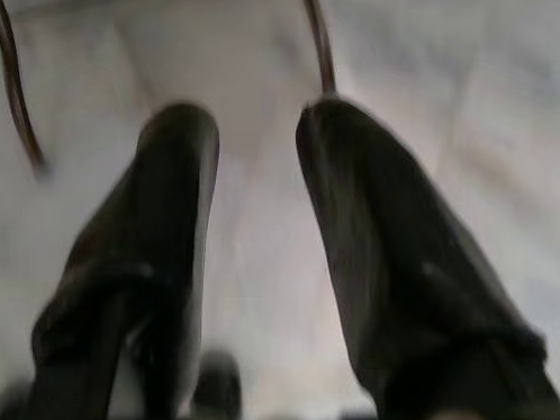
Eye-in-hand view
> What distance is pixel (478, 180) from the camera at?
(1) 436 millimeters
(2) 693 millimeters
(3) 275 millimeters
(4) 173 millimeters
2
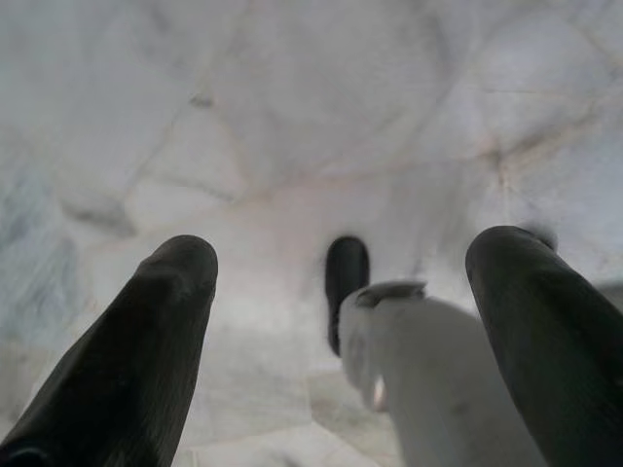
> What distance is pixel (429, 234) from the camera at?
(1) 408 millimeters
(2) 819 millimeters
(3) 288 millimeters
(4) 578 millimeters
4
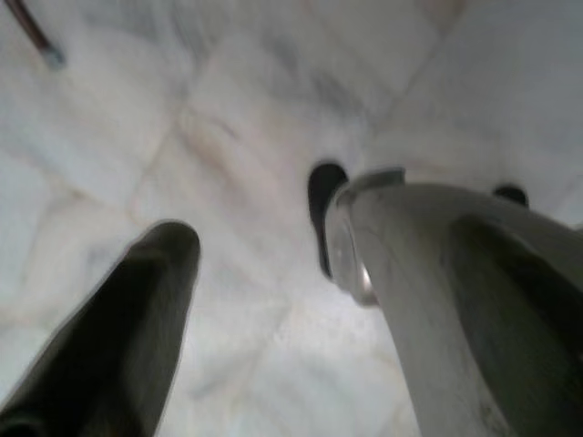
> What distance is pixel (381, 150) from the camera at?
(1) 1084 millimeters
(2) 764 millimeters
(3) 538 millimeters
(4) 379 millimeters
3
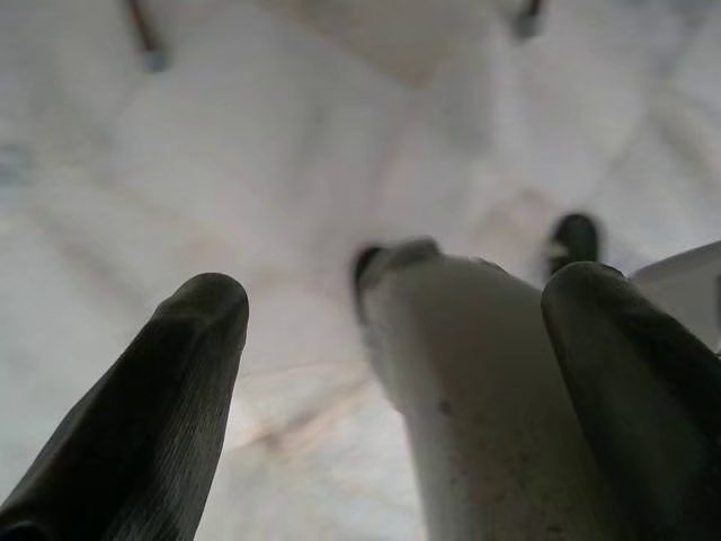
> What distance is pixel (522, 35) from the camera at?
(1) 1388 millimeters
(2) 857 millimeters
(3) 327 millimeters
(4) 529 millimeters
4
